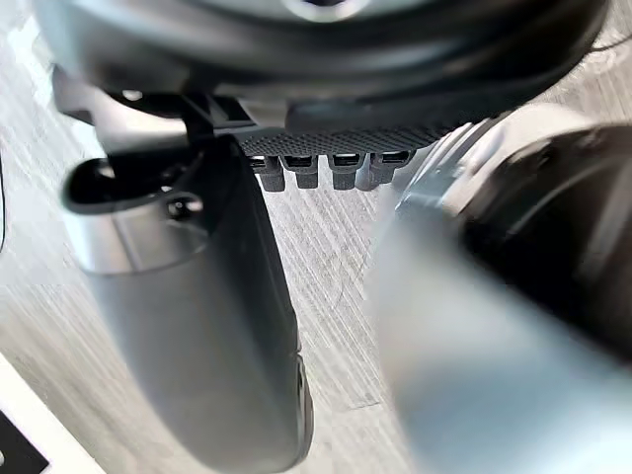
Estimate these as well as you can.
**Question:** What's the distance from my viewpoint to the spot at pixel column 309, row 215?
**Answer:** ~70.2 centimeters

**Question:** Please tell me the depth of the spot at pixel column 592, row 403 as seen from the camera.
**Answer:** ~6.2 centimeters

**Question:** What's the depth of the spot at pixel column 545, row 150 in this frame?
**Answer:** ~14.0 centimeters

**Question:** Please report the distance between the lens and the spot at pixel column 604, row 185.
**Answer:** ~11.0 centimeters

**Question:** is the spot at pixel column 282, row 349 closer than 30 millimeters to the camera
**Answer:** No

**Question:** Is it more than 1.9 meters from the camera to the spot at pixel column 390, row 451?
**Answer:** No

